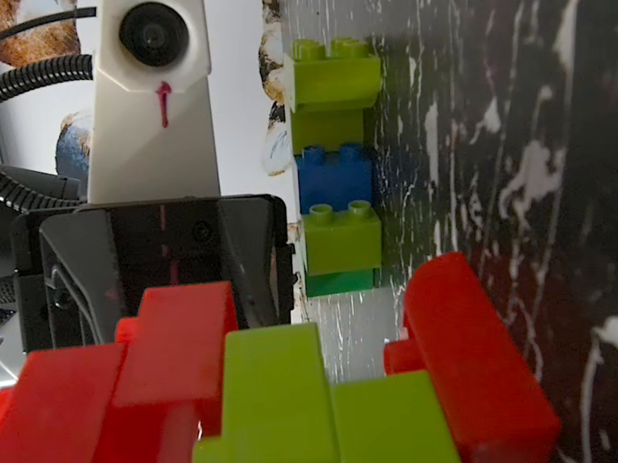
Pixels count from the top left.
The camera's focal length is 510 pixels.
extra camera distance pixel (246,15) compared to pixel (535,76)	669 mm
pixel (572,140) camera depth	71 mm
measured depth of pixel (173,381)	101 mm
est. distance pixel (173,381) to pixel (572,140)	80 mm
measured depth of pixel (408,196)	158 mm
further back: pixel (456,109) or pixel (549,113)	Pixel (456,109)
